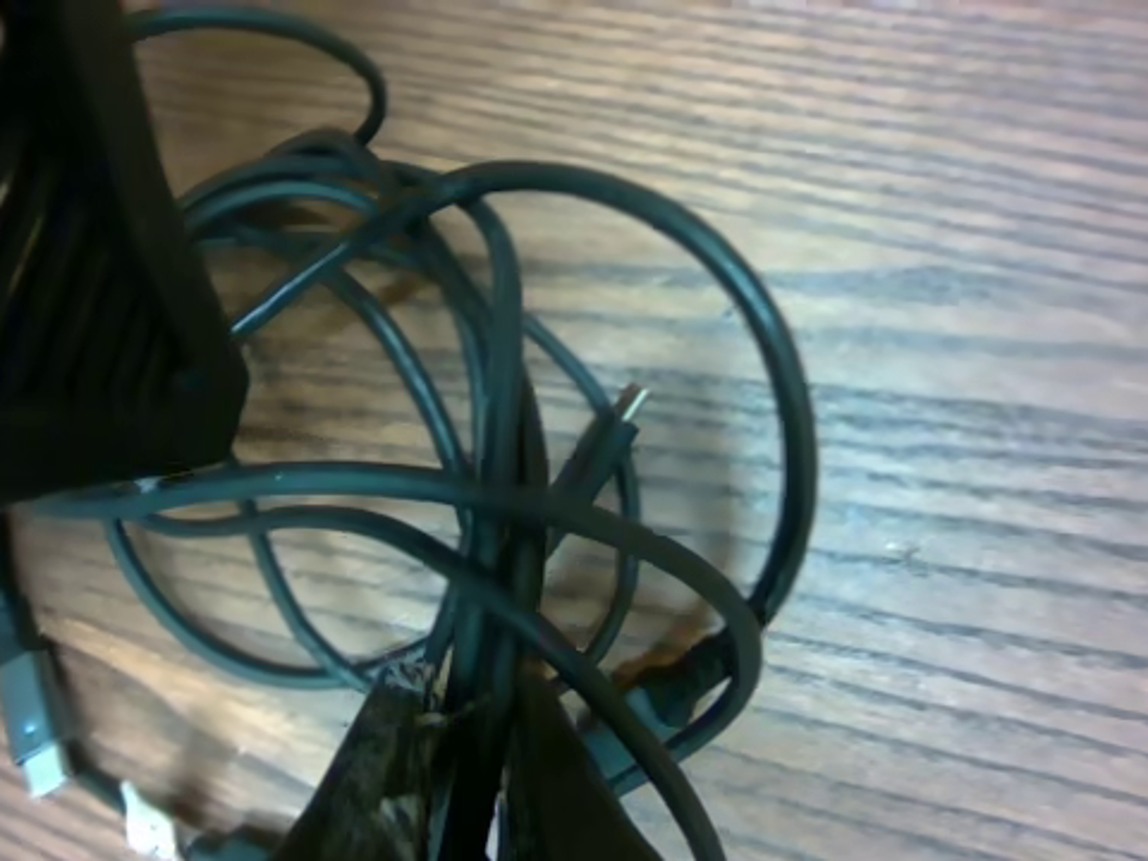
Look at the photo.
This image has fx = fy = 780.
How wide must the gripper open to fit around the small connector at (34, 713)? Answer in cm. 1.2 centimetres
What's the biggest dimension of the small connector at (34, 713)? Answer in cm. 2.9 centimetres
